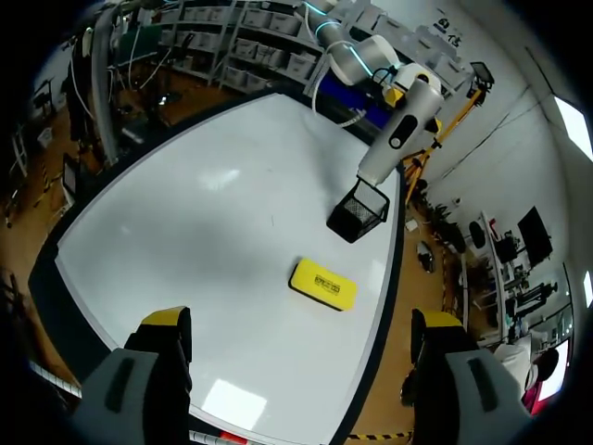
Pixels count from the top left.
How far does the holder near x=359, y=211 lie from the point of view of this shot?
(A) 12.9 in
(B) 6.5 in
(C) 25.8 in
A

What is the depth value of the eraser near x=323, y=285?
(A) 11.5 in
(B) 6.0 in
A

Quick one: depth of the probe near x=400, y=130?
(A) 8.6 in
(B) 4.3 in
A

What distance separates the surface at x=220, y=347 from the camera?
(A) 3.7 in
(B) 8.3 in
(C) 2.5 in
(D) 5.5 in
B

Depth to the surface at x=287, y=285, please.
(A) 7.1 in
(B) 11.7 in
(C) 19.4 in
B

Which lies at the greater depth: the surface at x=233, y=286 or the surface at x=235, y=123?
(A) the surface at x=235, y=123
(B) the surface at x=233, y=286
A

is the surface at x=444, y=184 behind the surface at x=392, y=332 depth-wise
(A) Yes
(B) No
A

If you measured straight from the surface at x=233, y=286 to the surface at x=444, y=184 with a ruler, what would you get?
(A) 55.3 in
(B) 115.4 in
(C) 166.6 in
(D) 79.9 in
B

